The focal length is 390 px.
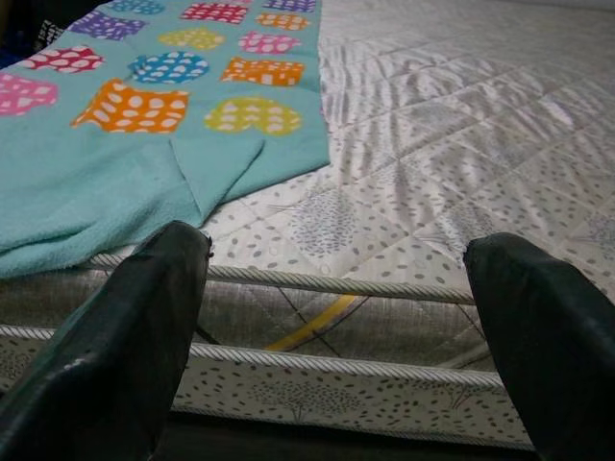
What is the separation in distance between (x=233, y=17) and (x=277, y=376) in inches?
31.46

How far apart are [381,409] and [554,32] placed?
108.5 cm

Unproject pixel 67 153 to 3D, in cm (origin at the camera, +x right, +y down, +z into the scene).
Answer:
(-25.7, -7.9, 41.5)

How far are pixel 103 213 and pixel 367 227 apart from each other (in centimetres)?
23.7

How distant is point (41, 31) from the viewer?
1057 millimetres

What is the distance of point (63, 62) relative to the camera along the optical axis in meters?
0.61

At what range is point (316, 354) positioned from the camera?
326mm

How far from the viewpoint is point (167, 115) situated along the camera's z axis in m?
0.50

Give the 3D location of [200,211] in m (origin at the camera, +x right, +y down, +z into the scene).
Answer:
(-0.098, -0.014, 0.353)

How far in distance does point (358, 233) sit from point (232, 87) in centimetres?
34.6

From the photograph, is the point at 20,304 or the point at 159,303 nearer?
the point at 159,303

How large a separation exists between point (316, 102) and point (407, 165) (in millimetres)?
182

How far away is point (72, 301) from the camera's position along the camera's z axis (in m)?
0.31

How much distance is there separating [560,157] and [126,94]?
22.79 inches

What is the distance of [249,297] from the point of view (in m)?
0.31

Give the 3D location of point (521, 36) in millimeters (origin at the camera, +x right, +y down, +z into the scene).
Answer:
(514, -459, 941)

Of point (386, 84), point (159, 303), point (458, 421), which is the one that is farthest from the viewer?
point (386, 84)

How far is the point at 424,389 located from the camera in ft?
1.12

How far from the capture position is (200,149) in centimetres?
43.3

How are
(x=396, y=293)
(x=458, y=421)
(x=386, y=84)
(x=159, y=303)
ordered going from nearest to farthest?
(x=159, y=303) < (x=396, y=293) < (x=458, y=421) < (x=386, y=84)

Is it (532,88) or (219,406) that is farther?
(532,88)

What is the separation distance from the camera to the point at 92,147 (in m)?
0.43

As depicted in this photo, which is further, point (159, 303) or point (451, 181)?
point (451, 181)
